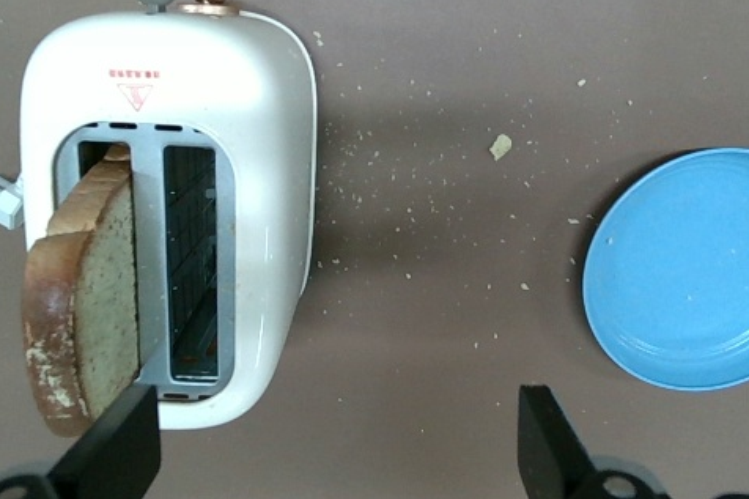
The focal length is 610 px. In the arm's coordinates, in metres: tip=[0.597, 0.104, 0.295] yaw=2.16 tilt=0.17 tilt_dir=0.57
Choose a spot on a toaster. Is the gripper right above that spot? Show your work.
Toaster: at (202, 85)
Spot straight below the gripper: (367, 147)
Error right in the picture ≈ -0.072 m
Error up in the picture ≈ 0.067 m
Picture right, in the arm's axes = (cos(yaw), sin(yaw)) = (cos(2.16), sin(2.16)) = (-0.556, 0.831)
Picture up, in the arm's axes = (-sin(yaw), cos(yaw)) = (-0.831, -0.556)
Move = error right × picture right + error up × picture up = -0.072 × (-0.556, 0.831) + 0.067 × (-0.831, -0.556) = (-0.016, -0.097) m
Goal = tip + move = (0.597, 0.104) + (-0.016, -0.097) = (0.581, 0.007) m
Length of the move = √((-0.016)² + (-0.097)²) = 0.098 m
Lined up (within 0.02 m)? 0.098 ≥ 0.02, so no
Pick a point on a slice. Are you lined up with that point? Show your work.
Slice: at (79, 298)
Spot straight below the gripper: (367, 147)
Error right in the picture ≈ -0.109 m
Error up in the picture ≈ -0.008 m
Picture right, in the arm's axes = (cos(yaw), sin(yaw)) = (cos(2.16), sin(2.16)) = (-0.556, 0.831)
Picture up, in the arm's axes = (-sin(yaw), cos(yaw)) = (-0.831, -0.556)
Move = error right × picture right + error up × picture up = -0.109 × (-0.556, 0.831) + (-0.008) × (-0.831, -0.556) = (0.067, -0.086) m
Goal = tip + move = (0.597, 0.104) + (0.067, -0.086) = (0.664, 0.018) m
Length of the move = √(0.067² + (-0.086)²) = 0.109 m
Lined up (within 0.02 m)? 0.109 ≥ 0.02, so no
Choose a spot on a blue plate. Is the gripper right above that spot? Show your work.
Blue plate: at (712, 269)
Spot straight below the gripper: (367, 147)
Error right in the picture ≈ 0.271 m
Error up in the picture ≈ -0.103 m
Picture right, in the arm's axes = (cos(yaw), sin(yaw)) = (cos(2.16), sin(2.16)) = (-0.556, 0.831)
Picture up, in the arm's axes = (-sin(yaw), cos(yaw)) = (-0.831, -0.556)
Move = error right × picture right + error up × picture up = 0.271 × (-0.556, 0.831) + (-0.103) × (-0.831, -0.556) = (-0.065, 0.282) m
Goal = tip + move = (0.597, 0.104) + (-0.065, 0.282) = (0.532, 0.386) m
Length of the move = √((-0.065)² + 0.282²) = 0.289 m
Lined up (within 0.02 m)? 0.289 ≥ 0.02, so no
